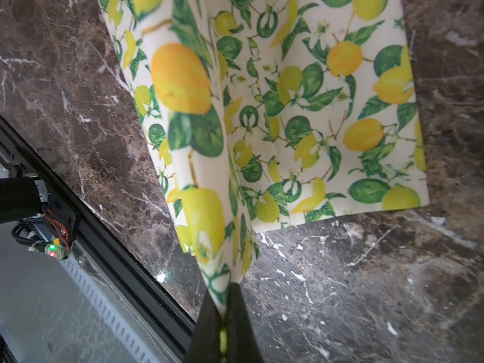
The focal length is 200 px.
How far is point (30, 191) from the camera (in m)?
0.316
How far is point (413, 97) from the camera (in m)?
0.138
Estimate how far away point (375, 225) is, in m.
0.156
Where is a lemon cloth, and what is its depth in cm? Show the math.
Location: (271, 89)
Opposite edges: (152, 159), (411, 74)
Span in the image = √((411 - 152)² + (159 - 74)²) = 273 px
True span ≈ 23.6 cm
Depth = focal length × true span / span in the image = 200 × 23.6 / 273 = 17.3 cm
